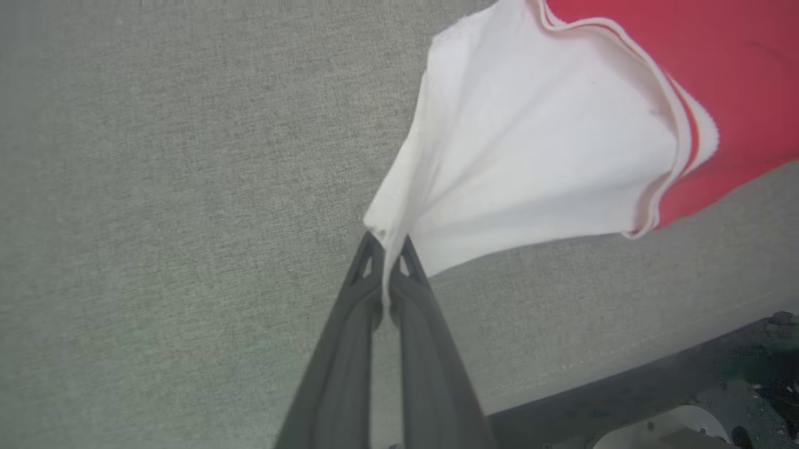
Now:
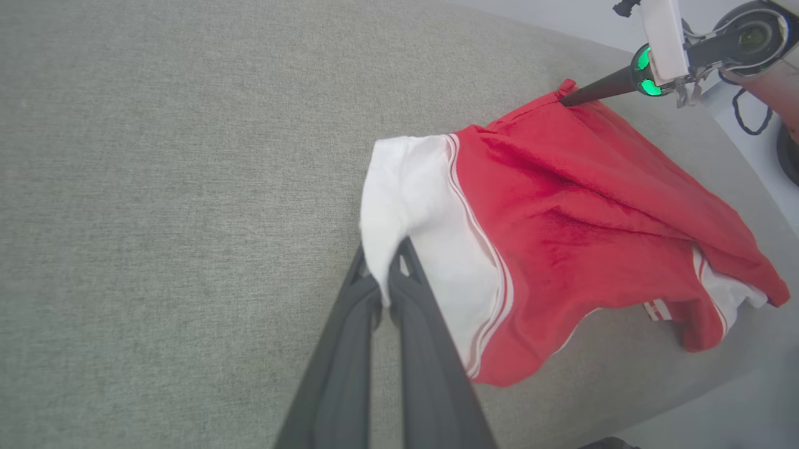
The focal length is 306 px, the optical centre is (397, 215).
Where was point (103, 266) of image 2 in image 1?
[258, 163]
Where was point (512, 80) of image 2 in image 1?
out of view
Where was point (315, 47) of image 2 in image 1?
out of view
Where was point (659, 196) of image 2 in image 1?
out of view
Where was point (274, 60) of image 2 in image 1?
out of view
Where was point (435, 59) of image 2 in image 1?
out of view
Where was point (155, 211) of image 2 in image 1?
[290, 97]
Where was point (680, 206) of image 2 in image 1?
out of view
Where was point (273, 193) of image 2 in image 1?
[408, 51]
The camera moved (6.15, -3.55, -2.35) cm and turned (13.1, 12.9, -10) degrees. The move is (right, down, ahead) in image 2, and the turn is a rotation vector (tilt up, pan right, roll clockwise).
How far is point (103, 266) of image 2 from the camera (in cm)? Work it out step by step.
In image 1: (258, 163)
Lens distortion: too large to triangulate
Depth by eye ≈ 15.9 cm
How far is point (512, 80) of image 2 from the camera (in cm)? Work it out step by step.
In image 1: out of view, so can't triangulate
Depth by eye ≈ 33.7 cm
